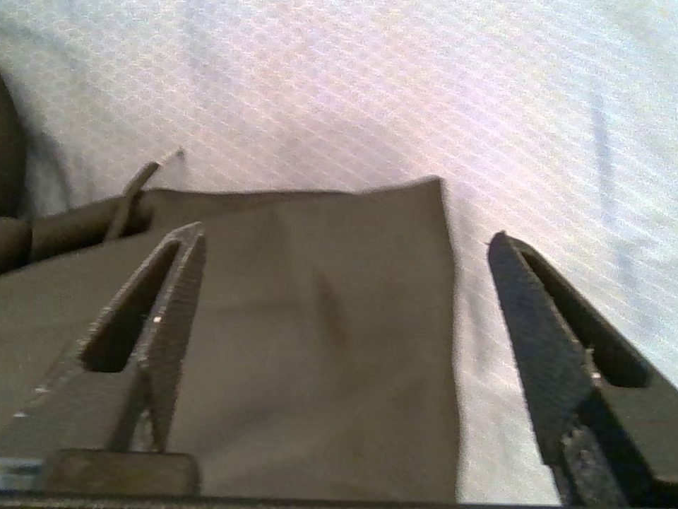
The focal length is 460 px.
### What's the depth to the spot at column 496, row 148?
22.7 cm or so.

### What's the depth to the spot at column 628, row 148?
23.2 cm or so.

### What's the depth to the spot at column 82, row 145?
22.0 cm or so.

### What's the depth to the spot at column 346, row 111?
22.0 cm or so.

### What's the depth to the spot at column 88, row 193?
21.7 cm or so.

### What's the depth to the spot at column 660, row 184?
23.1 cm or so.

